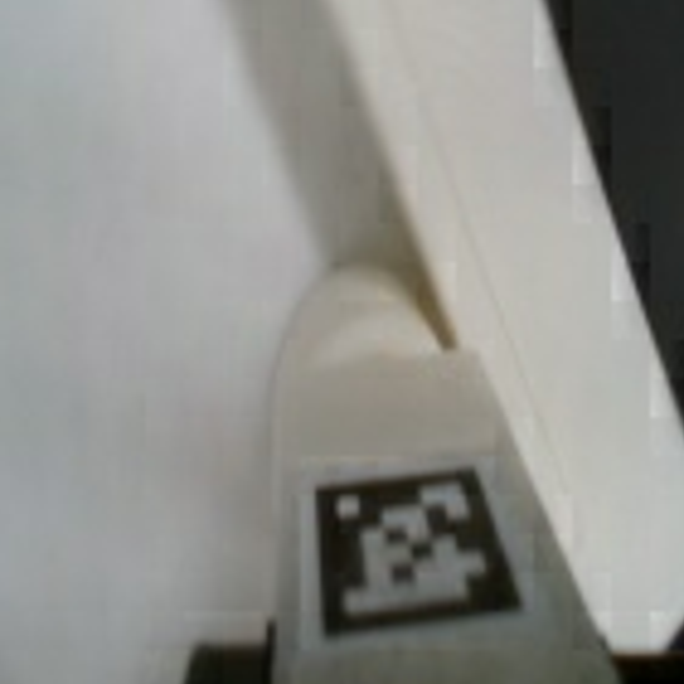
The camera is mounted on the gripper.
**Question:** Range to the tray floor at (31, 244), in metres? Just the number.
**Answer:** 0.138

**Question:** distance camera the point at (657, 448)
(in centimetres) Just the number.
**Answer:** 12.8

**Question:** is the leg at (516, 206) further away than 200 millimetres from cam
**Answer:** No

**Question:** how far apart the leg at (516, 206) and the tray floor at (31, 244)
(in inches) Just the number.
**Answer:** 3.3

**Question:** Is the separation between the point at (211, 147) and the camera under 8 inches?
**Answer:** Yes

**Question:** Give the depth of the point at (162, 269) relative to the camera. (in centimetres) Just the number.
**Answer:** 14.1

